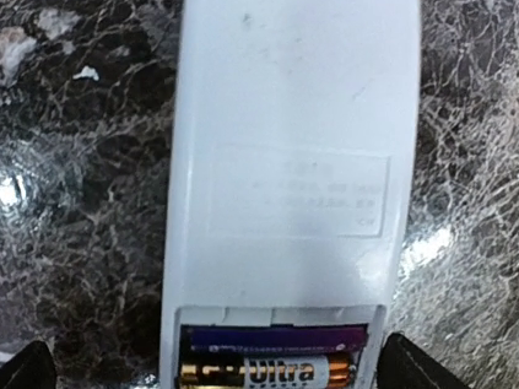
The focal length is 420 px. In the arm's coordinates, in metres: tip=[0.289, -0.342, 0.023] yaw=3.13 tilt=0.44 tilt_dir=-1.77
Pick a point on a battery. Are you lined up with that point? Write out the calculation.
Battery: pixel (206, 374)
Going straight down, the gripper lands at: (217, 365)
Error right in the image ≈ -0.003 m
Error up in the image ≈ 0.000 m
Image right, in the arm's axes = (cos(yaw), sin(yaw)) = (cos(3.13), sin(3.13)) = (-1.000, 0.012)
Image up, in the arm's axes = (-sin(yaw), cos(yaw)) = (-0.012, -1.000)
Move = error right × image right + error up × image up = -0.003 × (-1.000, 0.012) + 0.000 × (-0.012, -1.000) = (0.003, 0.000) m
Goal = tip + move = (0.289, -0.342) + (0.003, 0.000) = (0.292, -0.342) m
Distance to move = √(0.003² + 0.000²) = 0.003 m
Lined up (within 0.02 m)? 0.003 < 0.02, so yes
